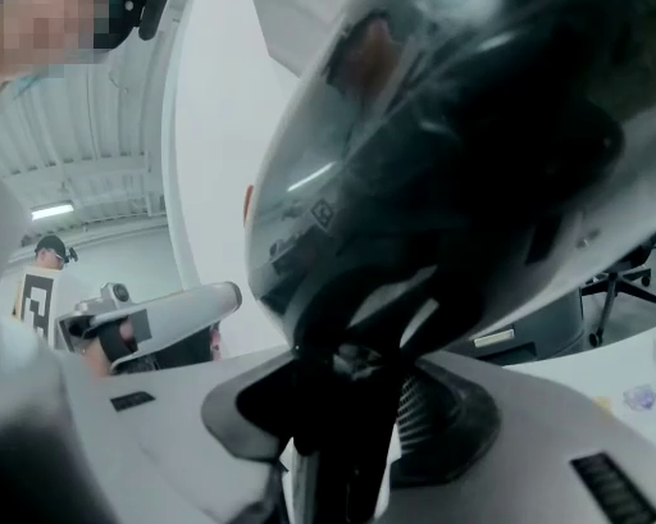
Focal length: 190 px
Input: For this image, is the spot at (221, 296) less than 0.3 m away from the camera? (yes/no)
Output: yes
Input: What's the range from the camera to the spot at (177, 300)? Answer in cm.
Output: Looks like 10.4 cm.
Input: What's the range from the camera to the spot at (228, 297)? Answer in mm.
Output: 129 mm from the camera.
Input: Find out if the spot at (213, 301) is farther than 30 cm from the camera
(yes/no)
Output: no
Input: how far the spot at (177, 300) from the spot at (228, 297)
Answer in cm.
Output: Roughly 3.4 cm.
